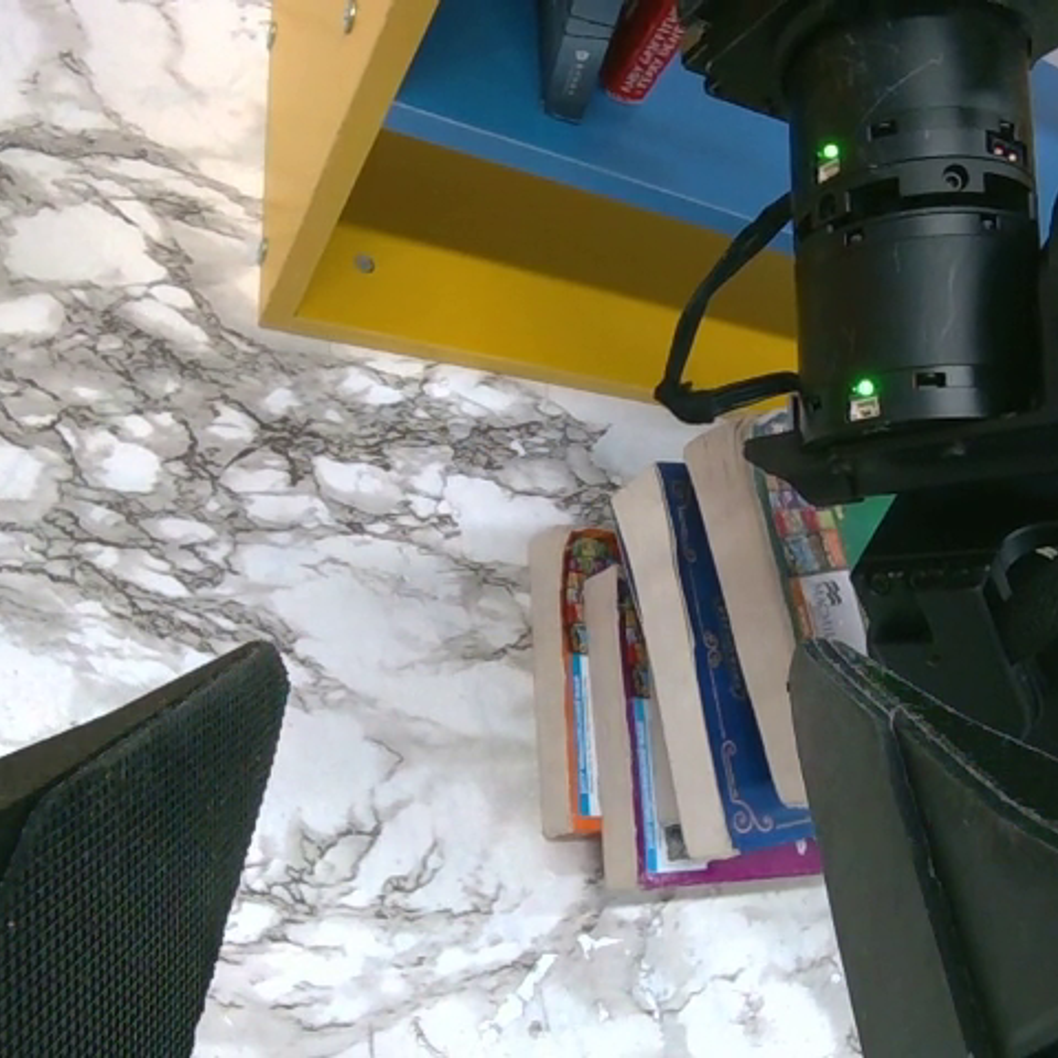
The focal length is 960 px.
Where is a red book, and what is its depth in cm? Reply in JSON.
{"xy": [633, 78], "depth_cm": 33.0}
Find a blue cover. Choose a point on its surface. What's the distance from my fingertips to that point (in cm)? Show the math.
Where the fingertips would meet: at (535, 659), depth ≈ 14.9 cm
Blue cover: at (770, 825), depth ≈ 33.9 cm
Ahead = object depth − fingertip depth = 33.9 − 14.9 = 19.0 cm
Right of the fingertips ≈ 7.4 cm
Down from the fingertips ≈ 8.3 cm
Total distance = √(ahead² + right² + down²) = √(19.0² + 7.4² + 8.3²) = 22.0 cm
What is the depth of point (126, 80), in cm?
42.4
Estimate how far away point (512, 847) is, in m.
0.390
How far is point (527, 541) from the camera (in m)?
0.444
